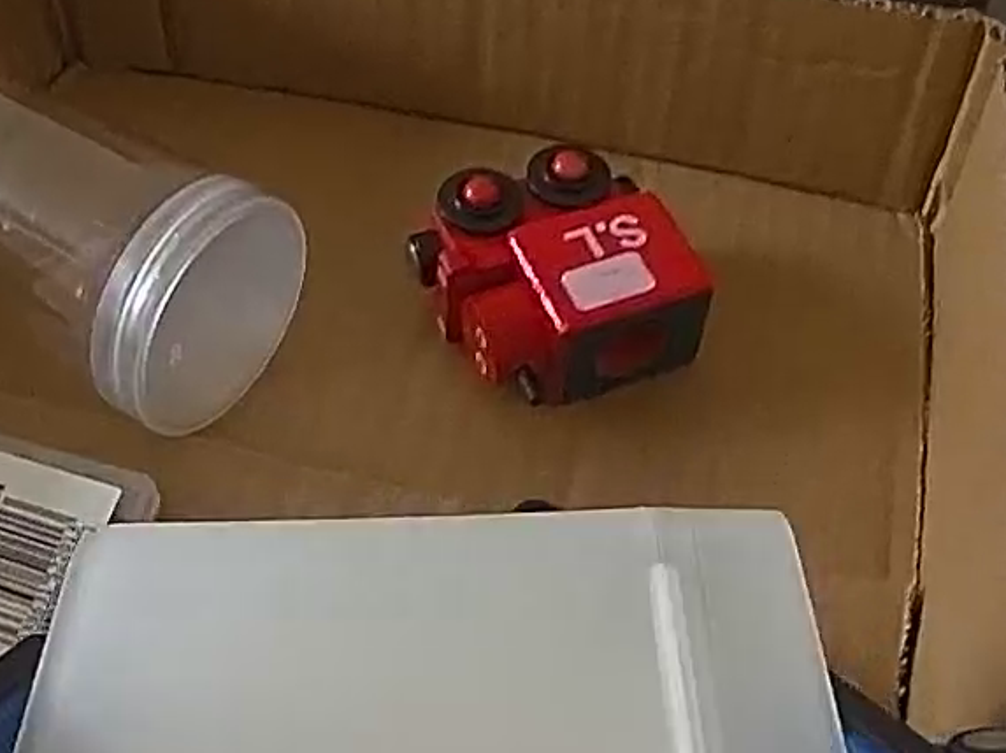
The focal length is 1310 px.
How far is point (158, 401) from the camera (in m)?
0.26
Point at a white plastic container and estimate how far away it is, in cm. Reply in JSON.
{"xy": [167, 272], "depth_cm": 24.2}
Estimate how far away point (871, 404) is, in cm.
28.2
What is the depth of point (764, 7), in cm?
29.0
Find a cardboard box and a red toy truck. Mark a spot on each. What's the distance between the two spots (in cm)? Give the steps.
Cardboard box: pixel (840, 153), depth ≈ 31.4 cm
Red toy truck: pixel (567, 279), depth ≈ 26.7 cm
Offset in the image plane ≈ 8.3 cm
Depth offset = 31.4 − 26.7 = 4.7 cm
Total distance = √(offset in the image plane² + depth offset²) = √(8.3² + 4.7²) = 9.5 cm
